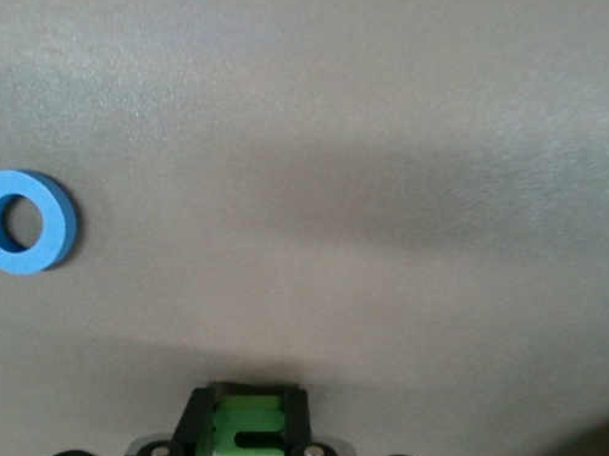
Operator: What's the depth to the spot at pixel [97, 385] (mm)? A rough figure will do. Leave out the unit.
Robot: 156
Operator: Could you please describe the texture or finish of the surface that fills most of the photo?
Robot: It has a fine, slightly speckled texture with a soft sheen.
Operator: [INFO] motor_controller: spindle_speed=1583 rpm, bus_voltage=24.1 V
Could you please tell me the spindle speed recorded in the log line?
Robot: 1583 rpm
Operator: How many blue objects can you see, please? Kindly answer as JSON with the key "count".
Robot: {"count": 1}
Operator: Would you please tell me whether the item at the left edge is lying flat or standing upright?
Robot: Lying flat
